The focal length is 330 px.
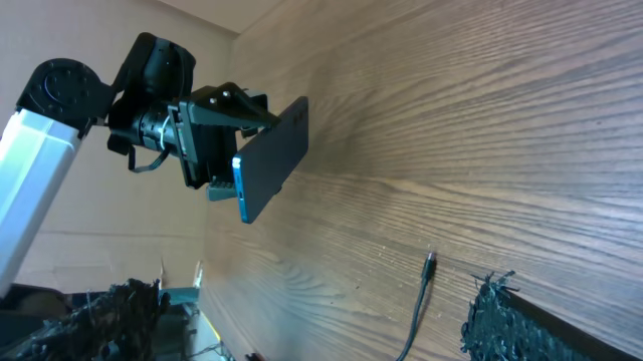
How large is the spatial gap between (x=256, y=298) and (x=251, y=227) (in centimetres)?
14.9

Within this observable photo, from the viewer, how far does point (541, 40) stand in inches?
11.04

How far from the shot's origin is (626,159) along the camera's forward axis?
0.743 feet

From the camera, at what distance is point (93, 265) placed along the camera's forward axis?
0.828m

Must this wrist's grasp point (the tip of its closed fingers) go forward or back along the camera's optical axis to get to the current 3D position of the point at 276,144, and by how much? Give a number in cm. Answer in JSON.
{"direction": "forward", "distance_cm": 23.3}

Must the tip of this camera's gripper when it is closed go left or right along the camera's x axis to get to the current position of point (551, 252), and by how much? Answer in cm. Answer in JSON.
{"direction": "right", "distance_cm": 18.5}

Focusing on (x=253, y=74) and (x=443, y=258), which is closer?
(x=443, y=258)

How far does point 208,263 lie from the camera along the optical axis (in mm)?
926

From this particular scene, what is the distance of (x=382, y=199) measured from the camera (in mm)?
411

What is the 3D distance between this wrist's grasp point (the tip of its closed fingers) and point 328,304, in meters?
0.406

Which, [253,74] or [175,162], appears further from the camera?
[175,162]

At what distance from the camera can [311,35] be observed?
599 millimetres

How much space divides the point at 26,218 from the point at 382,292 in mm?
382

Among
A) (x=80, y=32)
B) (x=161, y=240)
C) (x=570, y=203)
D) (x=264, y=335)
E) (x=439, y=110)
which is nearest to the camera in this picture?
(x=570, y=203)

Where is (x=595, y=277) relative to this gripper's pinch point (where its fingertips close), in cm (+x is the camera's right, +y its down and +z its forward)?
(20.0, 3.6, 13.8)

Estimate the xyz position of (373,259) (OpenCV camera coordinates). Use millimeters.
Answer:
(69, 102, 412)

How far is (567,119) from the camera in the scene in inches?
10.15

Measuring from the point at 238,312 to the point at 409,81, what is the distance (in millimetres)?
600

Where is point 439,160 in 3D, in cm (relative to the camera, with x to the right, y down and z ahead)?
(13.0, -1.9, 35.0)

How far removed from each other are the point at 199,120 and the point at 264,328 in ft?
1.509

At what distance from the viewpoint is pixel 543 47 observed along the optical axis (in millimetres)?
278

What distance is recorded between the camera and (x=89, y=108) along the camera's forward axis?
0.328 m

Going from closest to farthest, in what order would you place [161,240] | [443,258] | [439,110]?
[443,258] < [439,110] < [161,240]

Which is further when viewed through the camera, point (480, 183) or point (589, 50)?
point (480, 183)

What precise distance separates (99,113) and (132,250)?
0.658 meters

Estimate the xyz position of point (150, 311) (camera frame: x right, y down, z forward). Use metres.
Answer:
(-0.047, 0.037, 0.090)

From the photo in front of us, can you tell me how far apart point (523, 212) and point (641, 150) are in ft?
0.281
